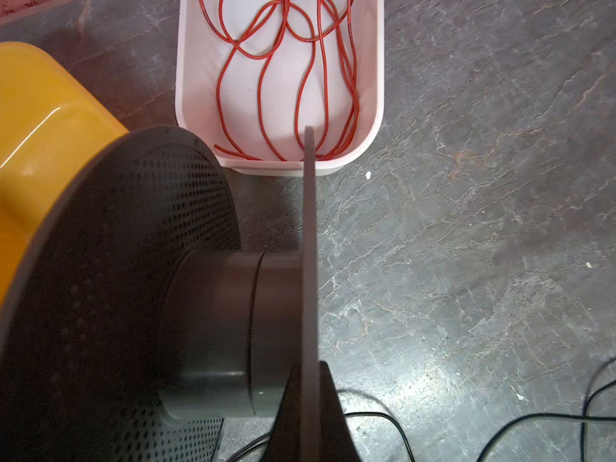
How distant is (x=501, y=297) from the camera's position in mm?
256

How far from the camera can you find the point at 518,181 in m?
0.26

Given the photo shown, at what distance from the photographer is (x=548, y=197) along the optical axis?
26.3 centimetres

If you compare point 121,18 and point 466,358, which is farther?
point 121,18

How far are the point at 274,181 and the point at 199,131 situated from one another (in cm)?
8.0

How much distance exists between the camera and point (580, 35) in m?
0.28

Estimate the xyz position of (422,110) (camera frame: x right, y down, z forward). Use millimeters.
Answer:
(120, -118, 270)

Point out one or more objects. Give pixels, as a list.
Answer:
- spool (102,280)
- smooth dark hub (230,332)

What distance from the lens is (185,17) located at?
20.8cm

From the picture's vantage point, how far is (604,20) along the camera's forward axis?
0.903ft

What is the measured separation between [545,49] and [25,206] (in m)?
0.56

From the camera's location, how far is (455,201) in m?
0.26

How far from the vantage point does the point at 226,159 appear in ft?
0.66

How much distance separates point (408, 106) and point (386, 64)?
4.9 centimetres

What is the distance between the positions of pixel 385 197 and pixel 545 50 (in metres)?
0.23

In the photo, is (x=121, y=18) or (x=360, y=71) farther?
(x=121, y=18)

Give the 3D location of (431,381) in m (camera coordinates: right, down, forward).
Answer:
(0.118, 0.135, 0.251)

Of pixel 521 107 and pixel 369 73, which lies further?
pixel 521 107
